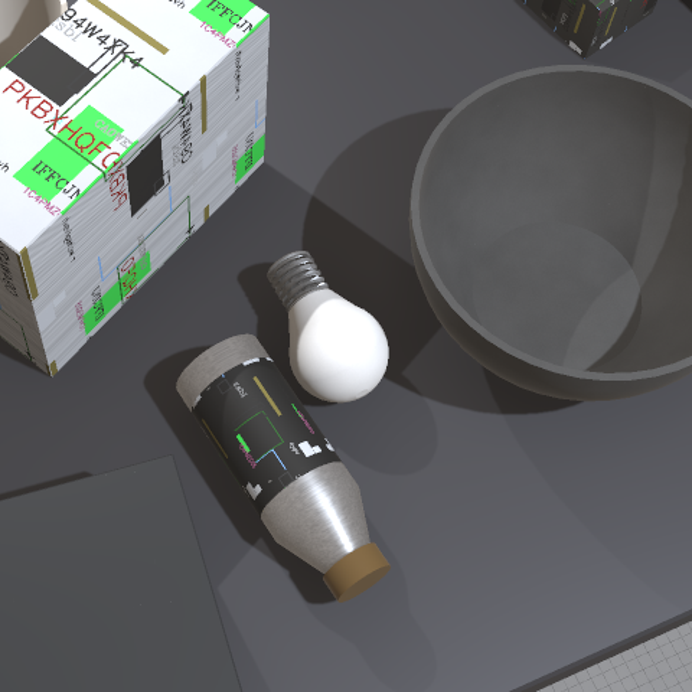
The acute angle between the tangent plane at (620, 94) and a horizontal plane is 84 degrees.
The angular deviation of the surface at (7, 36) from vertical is 7 degrees.
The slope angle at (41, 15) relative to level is 83 degrees.
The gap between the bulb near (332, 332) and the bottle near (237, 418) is 0.6 cm.
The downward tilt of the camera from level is 64 degrees.
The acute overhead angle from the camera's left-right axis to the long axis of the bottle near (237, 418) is 57 degrees.
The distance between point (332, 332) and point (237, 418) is 6.4 cm.
